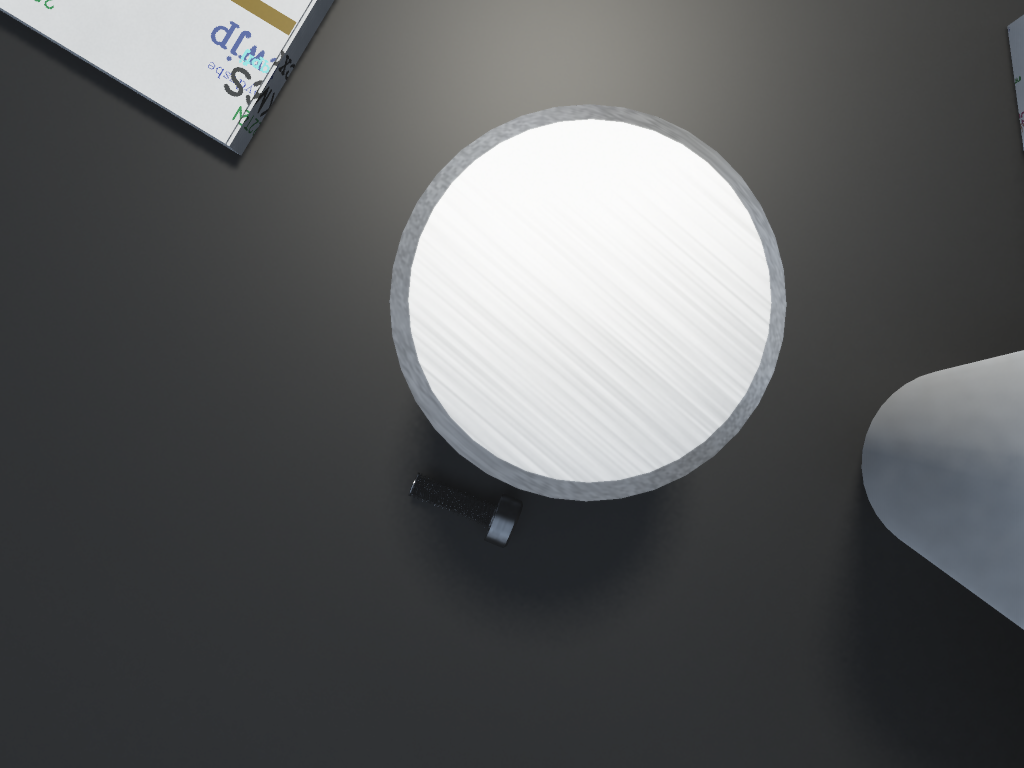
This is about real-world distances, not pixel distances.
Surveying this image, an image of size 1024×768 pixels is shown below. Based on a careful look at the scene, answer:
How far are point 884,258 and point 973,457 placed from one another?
9.7cm

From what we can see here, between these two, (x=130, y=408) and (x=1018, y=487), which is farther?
(x=130, y=408)

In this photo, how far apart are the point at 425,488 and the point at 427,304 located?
111mm

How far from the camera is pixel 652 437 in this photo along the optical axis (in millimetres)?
158

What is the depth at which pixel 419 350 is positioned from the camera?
158 millimetres

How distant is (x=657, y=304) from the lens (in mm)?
157

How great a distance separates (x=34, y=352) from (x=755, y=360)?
0.22 meters

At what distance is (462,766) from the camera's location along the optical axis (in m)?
0.27

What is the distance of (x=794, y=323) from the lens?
267mm

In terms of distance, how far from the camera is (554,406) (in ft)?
0.52

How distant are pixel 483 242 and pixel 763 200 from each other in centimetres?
14.1

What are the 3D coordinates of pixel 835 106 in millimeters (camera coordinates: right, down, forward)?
(100, -86, 267)

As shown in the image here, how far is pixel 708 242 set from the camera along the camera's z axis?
157 millimetres

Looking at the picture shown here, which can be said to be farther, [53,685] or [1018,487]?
[53,685]

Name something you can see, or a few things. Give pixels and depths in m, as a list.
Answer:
- can (588, 302): 0.157 m

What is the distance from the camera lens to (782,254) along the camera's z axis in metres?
0.27

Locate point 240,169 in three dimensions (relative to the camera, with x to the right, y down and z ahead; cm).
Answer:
(-8.4, -6.6, 26.7)
